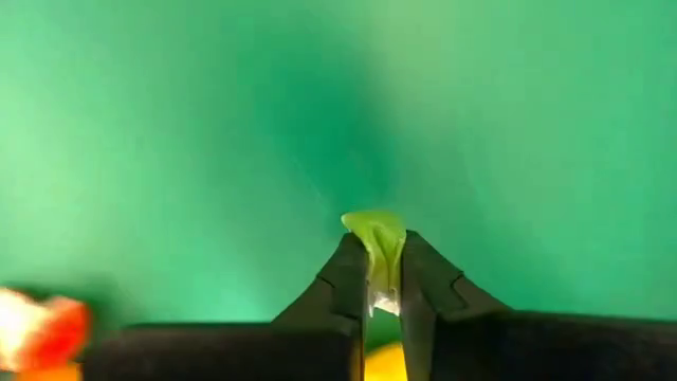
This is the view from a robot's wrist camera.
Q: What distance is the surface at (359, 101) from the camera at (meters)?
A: The camera is 0.112 m from the surface at (359, 101).
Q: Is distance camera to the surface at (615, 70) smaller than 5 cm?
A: No
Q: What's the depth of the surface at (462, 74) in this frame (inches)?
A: Approximately 4.3 in.
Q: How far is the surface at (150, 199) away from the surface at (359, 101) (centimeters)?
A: approx 8.2 cm
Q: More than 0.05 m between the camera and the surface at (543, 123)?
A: Yes
